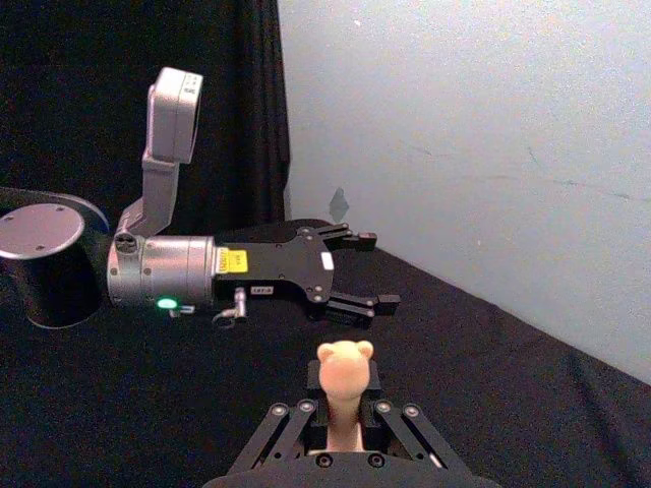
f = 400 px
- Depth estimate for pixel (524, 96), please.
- 449 mm
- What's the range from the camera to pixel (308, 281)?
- 317 mm
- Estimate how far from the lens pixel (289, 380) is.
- 393 mm
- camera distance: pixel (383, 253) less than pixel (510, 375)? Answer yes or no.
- No
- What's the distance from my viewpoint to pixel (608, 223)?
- 402 mm
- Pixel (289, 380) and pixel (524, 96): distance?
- 403 mm
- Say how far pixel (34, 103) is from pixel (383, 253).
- 699 mm
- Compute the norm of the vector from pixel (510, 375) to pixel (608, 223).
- 184 mm
